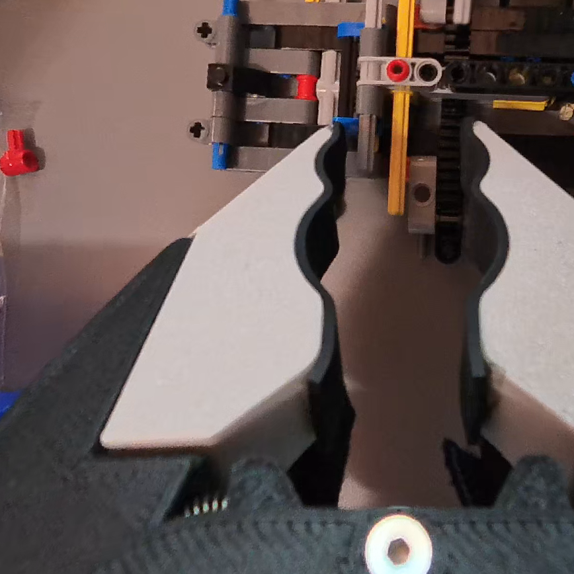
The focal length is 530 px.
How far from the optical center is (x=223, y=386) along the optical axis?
0.07 m

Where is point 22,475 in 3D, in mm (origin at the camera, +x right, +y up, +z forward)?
(-27, -19, 72)

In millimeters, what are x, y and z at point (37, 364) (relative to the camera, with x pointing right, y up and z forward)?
(-78, -21, 208)

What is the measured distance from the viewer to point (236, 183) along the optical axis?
183 mm

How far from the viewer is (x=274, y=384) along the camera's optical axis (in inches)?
2.92

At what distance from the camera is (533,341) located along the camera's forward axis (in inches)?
2.81

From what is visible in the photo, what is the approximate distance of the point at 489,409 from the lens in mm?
71

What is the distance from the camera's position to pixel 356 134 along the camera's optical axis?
0.14 meters

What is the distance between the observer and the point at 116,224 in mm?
197

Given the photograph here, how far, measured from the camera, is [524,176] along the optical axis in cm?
9.8

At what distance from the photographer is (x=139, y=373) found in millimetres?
79
